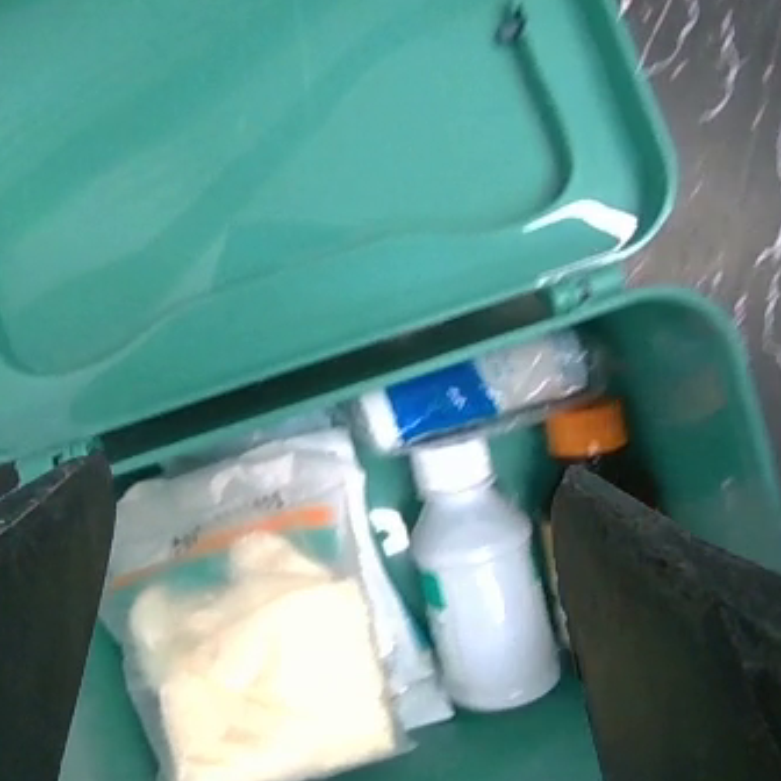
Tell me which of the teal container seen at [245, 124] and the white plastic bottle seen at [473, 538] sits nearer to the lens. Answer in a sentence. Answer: The teal container is closer.
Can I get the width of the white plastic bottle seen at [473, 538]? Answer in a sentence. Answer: I'd say 4.1 centimeters.
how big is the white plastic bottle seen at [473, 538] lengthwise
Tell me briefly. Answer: Looks like 9.9 centimeters.
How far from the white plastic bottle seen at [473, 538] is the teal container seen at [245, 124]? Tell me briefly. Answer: Close to 16.5 centimeters.
